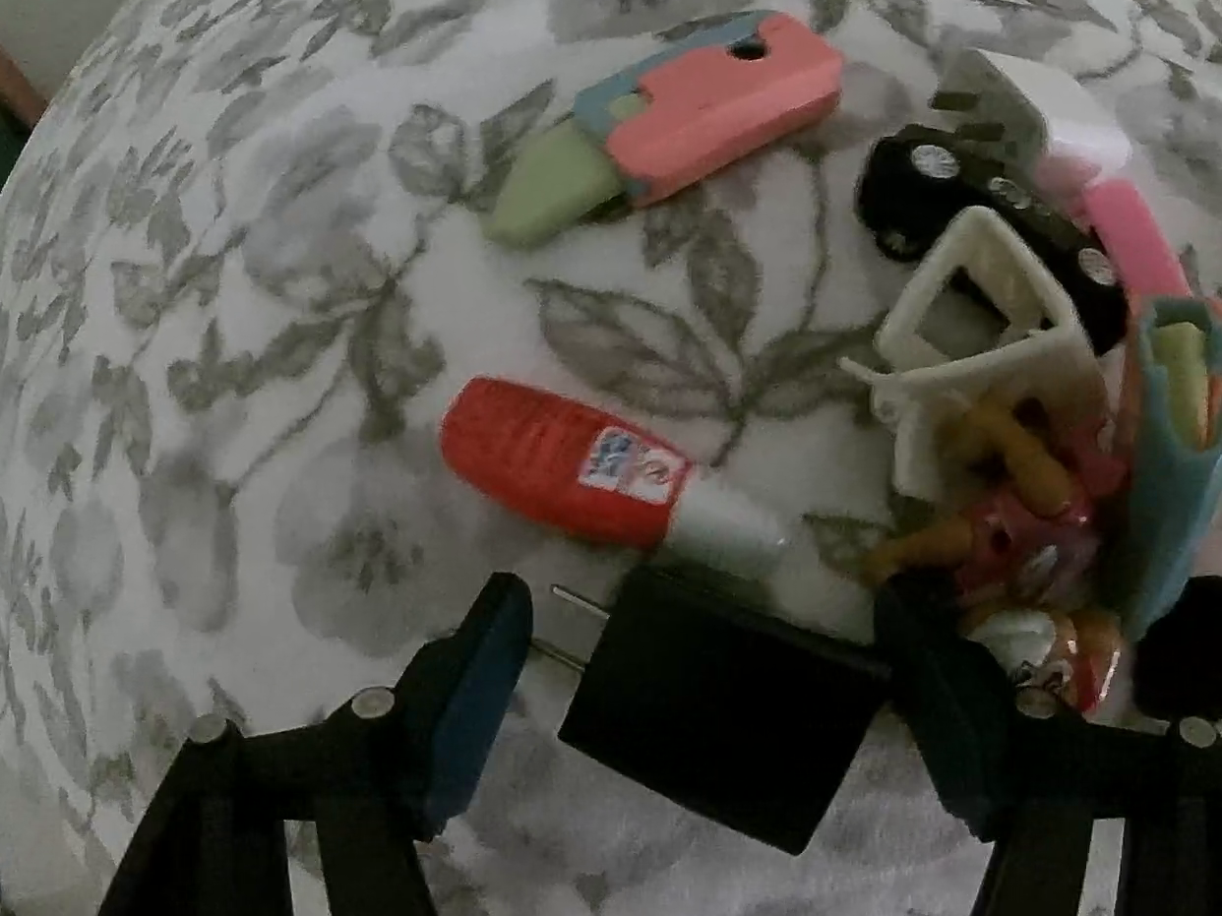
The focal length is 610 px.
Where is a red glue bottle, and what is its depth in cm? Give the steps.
Position in the image: (567, 463)
Edges: (442, 419), (786, 547)
Apparent span = sqrt((786 - 442)^2 + (547 - 419)^2) = 367 px
True span ≈ 7.6 cm
Distance = focal length * true span / apparent span = 610 * 7.6 / 367 = 12.6 cm
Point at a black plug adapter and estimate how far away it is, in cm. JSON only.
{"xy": [724, 724], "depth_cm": 9.4}
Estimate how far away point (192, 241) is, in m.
0.160
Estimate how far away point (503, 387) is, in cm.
12.5
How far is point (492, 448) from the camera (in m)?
0.118
